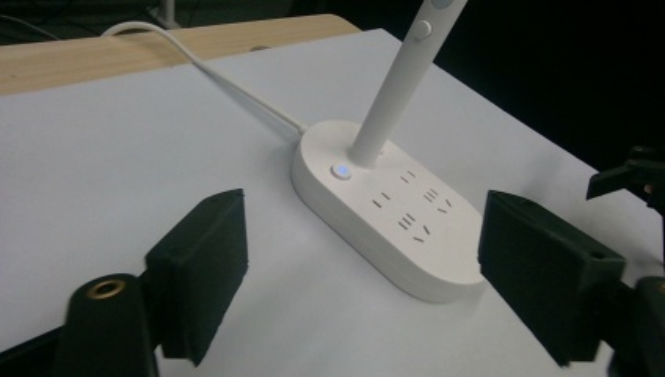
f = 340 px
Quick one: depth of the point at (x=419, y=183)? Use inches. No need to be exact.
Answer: Roughly 11 in
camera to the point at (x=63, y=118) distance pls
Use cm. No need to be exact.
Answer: Roughly 25 cm
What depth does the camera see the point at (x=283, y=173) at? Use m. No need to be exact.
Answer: Roughly 0.28 m
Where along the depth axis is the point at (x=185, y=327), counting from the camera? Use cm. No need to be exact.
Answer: Roughly 7 cm
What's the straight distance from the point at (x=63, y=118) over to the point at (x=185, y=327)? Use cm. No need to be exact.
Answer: Roughly 26 cm
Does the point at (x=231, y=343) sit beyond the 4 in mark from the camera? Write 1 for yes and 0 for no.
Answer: 1
